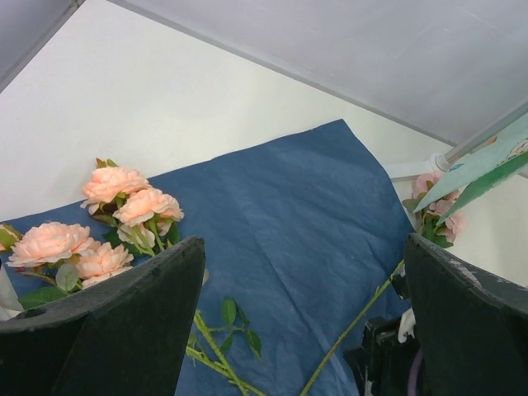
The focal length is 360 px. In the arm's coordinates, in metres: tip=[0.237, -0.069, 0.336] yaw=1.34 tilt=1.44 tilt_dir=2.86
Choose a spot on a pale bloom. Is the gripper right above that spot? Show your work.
Pale bloom: at (53, 241)
Where the gripper would land: (199, 353)
Offset right in the image ≈ -0.160 m
Offset up in the image ≈ 0.083 m
Image right, in the arm's axes = (cos(yaw), sin(yaw)) = (cos(1.34), sin(1.34)) = (0.229, 0.973)
Image up, in the arm's axes = (-sin(yaw), cos(yaw)) = (-0.973, 0.229)
Move = offset right × image right + offset up × image up = -0.160 × (0.229, 0.973) + 0.083 × (-0.973, 0.229) = (-0.117, -0.137) m
Target = tip + move = (0.237, -0.069) + (-0.117, -0.137) = (0.120, -0.206) m
Length of the move = √((-0.117)² + (-0.137)²) = 0.180 m
Lined up (within 0.02 m)? 0.180 ≥ 0.02, so no
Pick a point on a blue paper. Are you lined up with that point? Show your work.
Blue paper: at (290, 204)
Where the gripper would land: (199, 353)
Offset right in the image ≈ 0.106 m
Offset up in the image ≈ 0.223 m
Image right, in the arm's axes = (cos(yaw), sin(yaw)) = (cos(1.34), sin(1.34)) = (0.229, 0.973)
Image up, in the arm's axes = (-sin(yaw), cos(yaw)) = (-0.973, 0.229)
Move = offset right × image right + offset up × image up = 0.106 × (0.229, 0.973) + 0.223 × (-0.973, 0.229) = (-0.193, 0.154) m
Target = tip + move = (0.237, -0.069) + (-0.193, 0.154) = (0.044, 0.085) m
Length of the move = √((-0.193)² + 0.154²) = 0.247 m
Lined up (within 0.02 m)? 0.247 ≥ 0.02, so no
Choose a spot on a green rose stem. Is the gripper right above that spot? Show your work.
Green rose stem: at (378, 290)
Where the gripper would land: (199, 353)
Offset right in the image ≈ 0.249 m
Offset up in the image ≈ 0.102 m
Image right, in the arm's axes = (cos(yaw), sin(yaw)) = (cos(1.34), sin(1.34)) = (0.229, 0.973)
Image up, in the arm's axes = (-sin(yaw), cos(yaw)) = (-0.973, 0.229)
Move = offset right × image right + offset up × image up = 0.249 × (0.229, 0.973) + 0.102 × (-0.973, 0.229) = (-0.042, 0.266) m
Target = tip + move = (0.237, -0.069) + (-0.042, 0.266) = (0.195, 0.197) m
Length of the move = √((-0.042)² + 0.266²) = 0.269 m
Lined up (within 0.02 m)? 0.269 ≥ 0.02, so no
